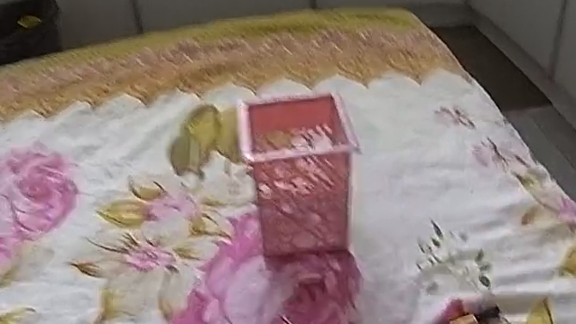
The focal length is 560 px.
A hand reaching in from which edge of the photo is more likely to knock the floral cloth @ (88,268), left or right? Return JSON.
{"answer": "left"}
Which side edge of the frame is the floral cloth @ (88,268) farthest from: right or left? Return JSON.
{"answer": "right"}
